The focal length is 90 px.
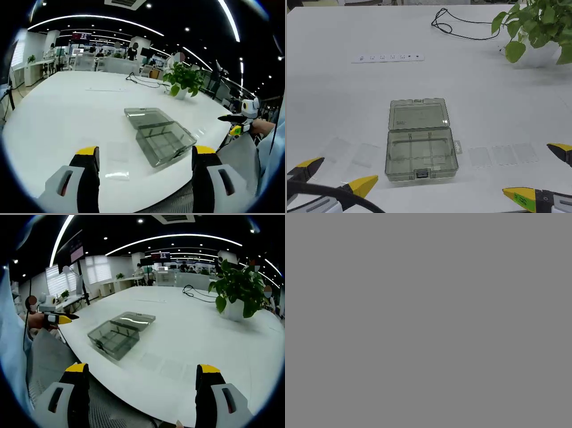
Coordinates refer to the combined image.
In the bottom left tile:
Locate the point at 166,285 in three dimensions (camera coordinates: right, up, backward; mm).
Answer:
(567, 941, -2094)

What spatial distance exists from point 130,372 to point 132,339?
10.3 cm

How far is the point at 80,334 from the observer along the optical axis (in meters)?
0.402

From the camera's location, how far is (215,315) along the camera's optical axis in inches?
15.65

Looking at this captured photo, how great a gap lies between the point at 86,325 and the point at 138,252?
6.188 metres

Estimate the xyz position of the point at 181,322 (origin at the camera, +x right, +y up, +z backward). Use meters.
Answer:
(0.167, 0.006, -0.390)

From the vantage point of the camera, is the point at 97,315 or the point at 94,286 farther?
the point at 94,286

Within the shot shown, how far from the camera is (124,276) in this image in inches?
167.52

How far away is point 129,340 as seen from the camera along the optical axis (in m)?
0.271

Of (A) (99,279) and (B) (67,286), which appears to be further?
(A) (99,279)

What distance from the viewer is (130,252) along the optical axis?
15.756ft

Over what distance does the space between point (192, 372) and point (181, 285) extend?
117.7cm

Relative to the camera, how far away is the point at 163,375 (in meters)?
0.201

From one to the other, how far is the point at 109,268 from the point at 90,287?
1660 millimetres

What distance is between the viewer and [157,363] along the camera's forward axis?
0.234 m

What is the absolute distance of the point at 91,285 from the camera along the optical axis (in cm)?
429.5

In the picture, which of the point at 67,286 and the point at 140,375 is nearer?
the point at 140,375

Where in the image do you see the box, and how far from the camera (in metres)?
(112, 339), 0.343 metres
